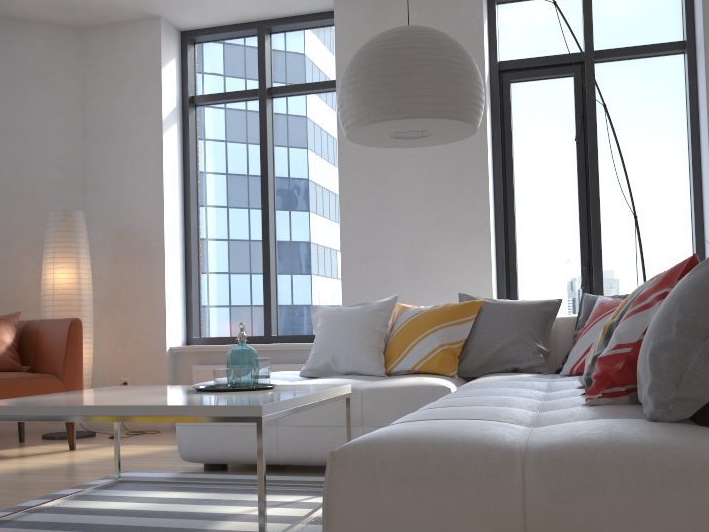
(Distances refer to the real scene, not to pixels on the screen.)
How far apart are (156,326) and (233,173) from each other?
132cm

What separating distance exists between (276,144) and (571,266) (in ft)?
7.58

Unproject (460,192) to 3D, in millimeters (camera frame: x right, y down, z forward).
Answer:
(685, -476, 5836)

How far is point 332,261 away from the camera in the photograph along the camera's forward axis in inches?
256

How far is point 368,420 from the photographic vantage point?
400cm

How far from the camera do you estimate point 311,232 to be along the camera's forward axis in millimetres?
6547

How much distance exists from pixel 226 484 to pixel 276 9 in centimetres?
386

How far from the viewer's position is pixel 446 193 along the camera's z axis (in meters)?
5.86

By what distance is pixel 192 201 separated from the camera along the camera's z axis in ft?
22.0

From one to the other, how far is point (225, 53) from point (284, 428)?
3673mm

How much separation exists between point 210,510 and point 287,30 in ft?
14.4

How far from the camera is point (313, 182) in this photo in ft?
21.6

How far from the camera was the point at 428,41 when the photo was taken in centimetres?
346

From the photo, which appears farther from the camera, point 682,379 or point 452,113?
point 452,113

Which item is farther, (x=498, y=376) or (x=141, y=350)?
(x=141, y=350)

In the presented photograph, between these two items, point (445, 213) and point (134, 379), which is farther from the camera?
point (134, 379)

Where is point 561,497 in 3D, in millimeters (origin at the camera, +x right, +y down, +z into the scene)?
(398, 446, 1720)

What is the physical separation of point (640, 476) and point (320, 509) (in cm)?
165

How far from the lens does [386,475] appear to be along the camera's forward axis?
5.91 ft

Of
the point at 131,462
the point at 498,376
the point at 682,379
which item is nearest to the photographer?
the point at 682,379

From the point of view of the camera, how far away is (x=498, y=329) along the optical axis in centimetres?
457

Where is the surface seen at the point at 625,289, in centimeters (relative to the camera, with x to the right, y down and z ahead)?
(179, 16, 600)

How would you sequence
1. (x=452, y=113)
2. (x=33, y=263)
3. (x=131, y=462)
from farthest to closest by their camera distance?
1. (x=33, y=263)
2. (x=131, y=462)
3. (x=452, y=113)
